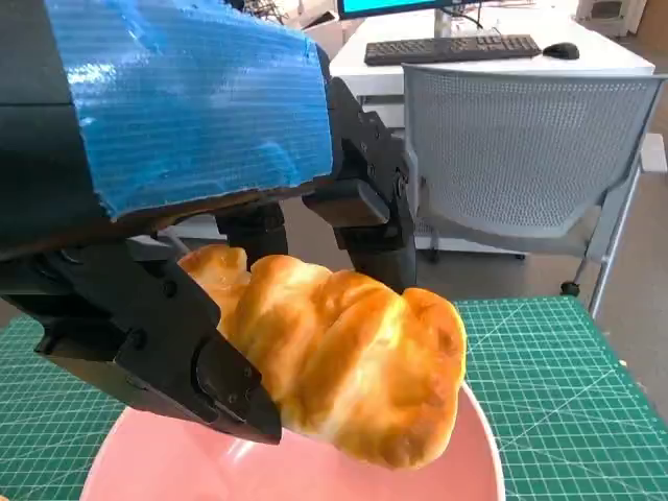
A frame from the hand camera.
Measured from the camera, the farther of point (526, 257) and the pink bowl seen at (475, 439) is point (526, 257).
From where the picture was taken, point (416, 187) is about 1.05 metres away.
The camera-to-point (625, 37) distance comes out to 3.57 metres.
